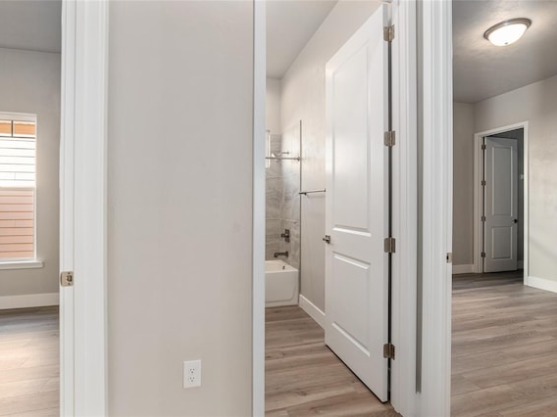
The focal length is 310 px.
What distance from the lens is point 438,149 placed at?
5.24 ft

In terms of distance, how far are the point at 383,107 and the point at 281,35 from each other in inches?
80.5

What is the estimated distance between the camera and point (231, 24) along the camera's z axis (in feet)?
4.74

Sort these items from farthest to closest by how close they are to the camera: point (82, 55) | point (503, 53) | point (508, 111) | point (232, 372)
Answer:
point (508, 111)
point (503, 53)
point (232, 372)
point (82, 55)

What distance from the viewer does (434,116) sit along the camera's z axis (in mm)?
1602

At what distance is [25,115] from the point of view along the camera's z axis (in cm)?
168

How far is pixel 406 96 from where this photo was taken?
1.72 metres

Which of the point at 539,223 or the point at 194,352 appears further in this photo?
the point at 539,223

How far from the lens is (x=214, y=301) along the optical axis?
1.43 m

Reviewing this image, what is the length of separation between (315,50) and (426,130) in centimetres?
210

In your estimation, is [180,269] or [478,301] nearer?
[180,269]

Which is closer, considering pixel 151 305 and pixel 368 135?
pixel 151 305

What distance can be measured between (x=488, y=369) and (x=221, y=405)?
1.89 m

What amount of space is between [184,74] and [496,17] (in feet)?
9.74

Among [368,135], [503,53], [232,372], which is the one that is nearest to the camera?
[232,372]

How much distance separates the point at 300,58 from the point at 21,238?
10.7 feet

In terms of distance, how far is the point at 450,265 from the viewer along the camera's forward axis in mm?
1617

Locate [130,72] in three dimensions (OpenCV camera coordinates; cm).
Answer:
(-63, -58, 133)

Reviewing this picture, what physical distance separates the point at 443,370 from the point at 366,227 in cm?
86

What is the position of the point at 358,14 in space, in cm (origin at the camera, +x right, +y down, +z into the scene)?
(60, -146, 236)

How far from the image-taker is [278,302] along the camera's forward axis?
359cm

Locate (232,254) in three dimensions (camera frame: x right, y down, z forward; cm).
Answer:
(-21, 21, 146)

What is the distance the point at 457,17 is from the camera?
9.30ft
